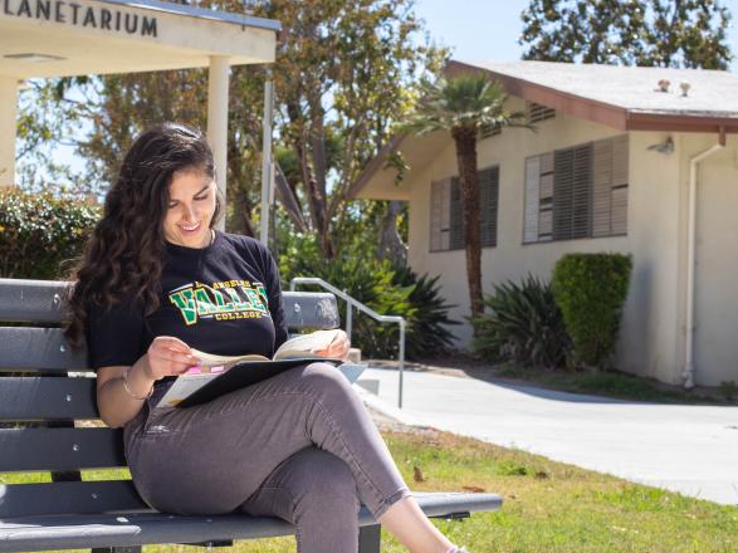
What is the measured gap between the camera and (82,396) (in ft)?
13.7

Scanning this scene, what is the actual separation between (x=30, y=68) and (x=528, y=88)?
26.2ft

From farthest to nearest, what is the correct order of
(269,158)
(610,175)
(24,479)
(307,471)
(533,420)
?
1. (610,175)
2. (269,158)
3. (533,420)
4. (24,479)
5. (307,471)

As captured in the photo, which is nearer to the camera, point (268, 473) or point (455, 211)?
point (268, 473)

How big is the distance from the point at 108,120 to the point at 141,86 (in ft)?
5.60

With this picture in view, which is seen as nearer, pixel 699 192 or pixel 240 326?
pixel 240 326

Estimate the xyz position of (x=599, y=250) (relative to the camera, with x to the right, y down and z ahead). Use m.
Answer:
(2.99, -0.33, 20.12)

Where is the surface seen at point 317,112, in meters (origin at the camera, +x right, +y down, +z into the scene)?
(-1.05, -3.34, 31.34)

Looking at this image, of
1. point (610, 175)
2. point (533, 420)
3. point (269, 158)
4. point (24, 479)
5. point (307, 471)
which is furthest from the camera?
point (610, 175)

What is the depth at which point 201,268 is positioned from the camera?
409 cm

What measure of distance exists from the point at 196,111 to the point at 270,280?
26.1 m

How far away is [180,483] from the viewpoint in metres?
3.85

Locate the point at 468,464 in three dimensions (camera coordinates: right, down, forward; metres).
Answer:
(0.57, 1.09, 8.91)

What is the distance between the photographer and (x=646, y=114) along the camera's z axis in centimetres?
1707

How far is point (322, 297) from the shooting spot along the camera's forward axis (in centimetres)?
495

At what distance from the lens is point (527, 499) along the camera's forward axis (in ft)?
25.1

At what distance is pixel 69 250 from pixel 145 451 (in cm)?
659

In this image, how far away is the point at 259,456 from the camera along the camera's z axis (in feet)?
12.2

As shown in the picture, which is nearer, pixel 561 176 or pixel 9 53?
pixel 9 53

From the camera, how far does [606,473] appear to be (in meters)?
8.96

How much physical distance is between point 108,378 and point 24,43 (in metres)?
10.4

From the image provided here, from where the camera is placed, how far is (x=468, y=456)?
9.32m

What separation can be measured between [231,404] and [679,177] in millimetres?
14899
